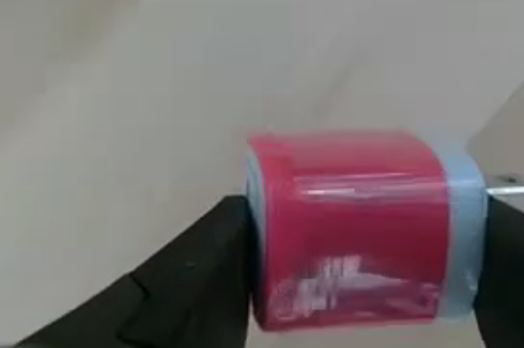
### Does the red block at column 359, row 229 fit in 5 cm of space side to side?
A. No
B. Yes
B.

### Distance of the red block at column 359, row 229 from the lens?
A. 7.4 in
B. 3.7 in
B.

